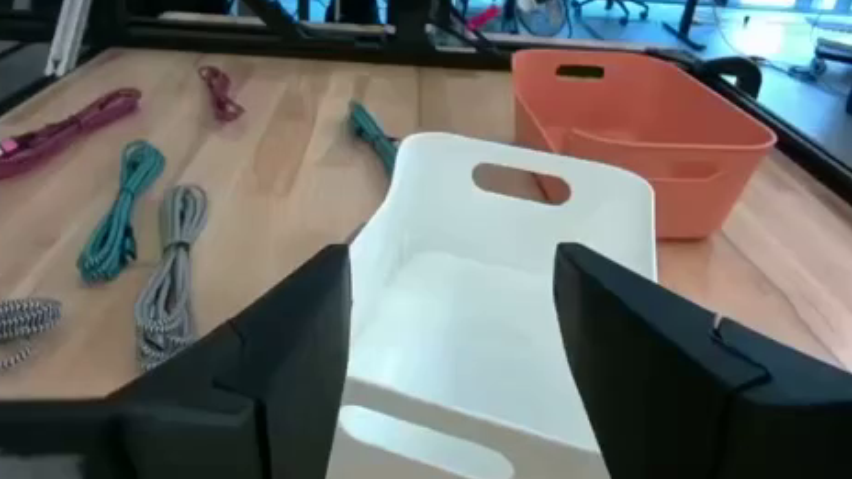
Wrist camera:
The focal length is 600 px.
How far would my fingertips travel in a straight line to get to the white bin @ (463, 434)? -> 0.096 metres
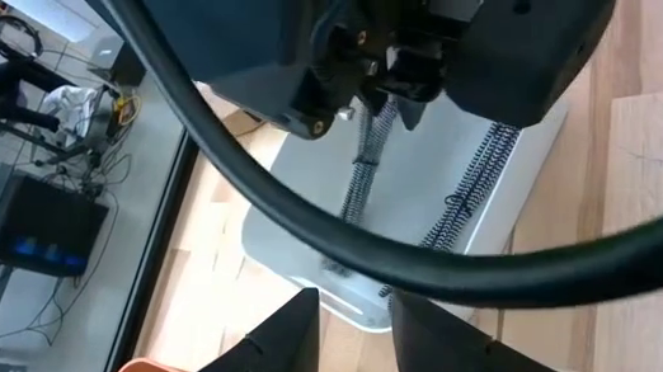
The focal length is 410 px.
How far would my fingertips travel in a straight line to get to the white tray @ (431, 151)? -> 0.203 metres
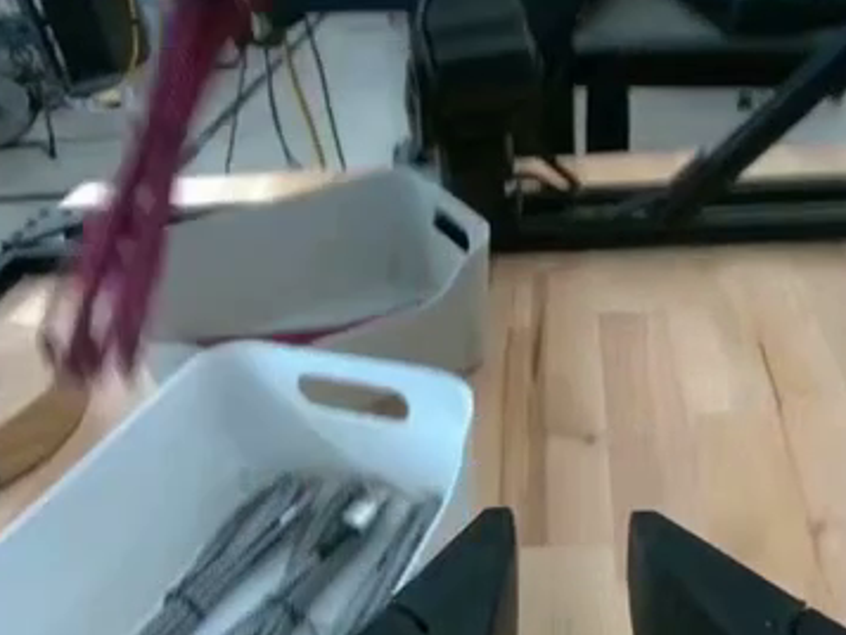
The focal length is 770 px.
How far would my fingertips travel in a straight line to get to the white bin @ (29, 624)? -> 0.258 metres
